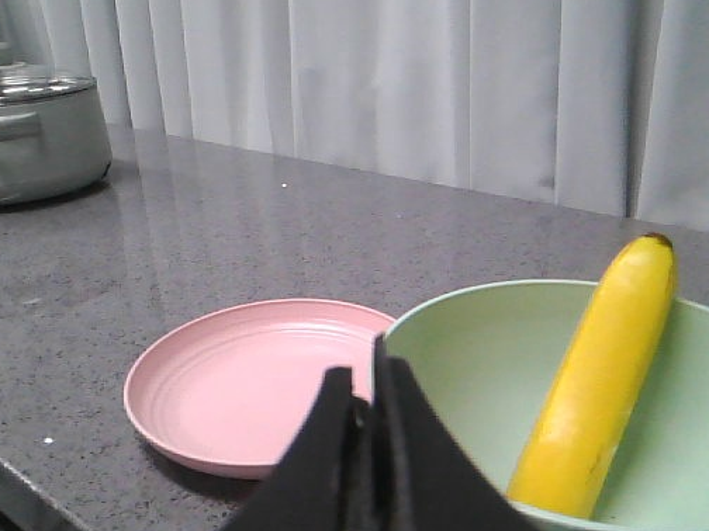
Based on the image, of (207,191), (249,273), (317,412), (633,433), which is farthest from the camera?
(207,191)

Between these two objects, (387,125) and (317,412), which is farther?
(387,125)

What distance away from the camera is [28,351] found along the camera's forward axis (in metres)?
0.566

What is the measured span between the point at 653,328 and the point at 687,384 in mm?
45

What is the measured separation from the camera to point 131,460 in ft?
1.431

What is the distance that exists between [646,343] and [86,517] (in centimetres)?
31.4

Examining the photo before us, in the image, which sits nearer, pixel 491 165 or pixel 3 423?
pixel 3 423

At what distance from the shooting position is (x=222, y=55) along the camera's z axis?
1.113 m

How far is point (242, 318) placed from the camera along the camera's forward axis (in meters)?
0.548

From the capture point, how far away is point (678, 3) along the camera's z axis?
67.2 cm

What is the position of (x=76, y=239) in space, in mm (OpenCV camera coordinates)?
(-318, -30, 799)

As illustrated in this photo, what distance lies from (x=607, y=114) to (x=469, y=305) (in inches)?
17.81

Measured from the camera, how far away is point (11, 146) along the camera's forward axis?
838mm

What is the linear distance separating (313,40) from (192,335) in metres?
0.592

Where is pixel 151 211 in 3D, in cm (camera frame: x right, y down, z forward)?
(-25.7, -6.9, 87.7)

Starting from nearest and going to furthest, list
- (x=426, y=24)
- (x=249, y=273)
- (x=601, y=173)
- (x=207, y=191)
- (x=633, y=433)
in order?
(x=633, y=433)
(x=249, y=273)
(x=601, y=173)
(x=426, y=24)
(x=207, y=191)

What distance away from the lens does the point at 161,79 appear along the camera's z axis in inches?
48.63

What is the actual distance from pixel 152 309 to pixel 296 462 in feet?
1.865

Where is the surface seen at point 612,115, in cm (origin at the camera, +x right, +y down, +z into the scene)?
(28.1, -16.3, 75.1)

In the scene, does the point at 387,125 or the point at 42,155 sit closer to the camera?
the point at 42,155

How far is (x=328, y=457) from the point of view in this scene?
0.085 m

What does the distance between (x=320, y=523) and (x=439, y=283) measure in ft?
1.923

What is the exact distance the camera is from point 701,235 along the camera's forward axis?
0.728m
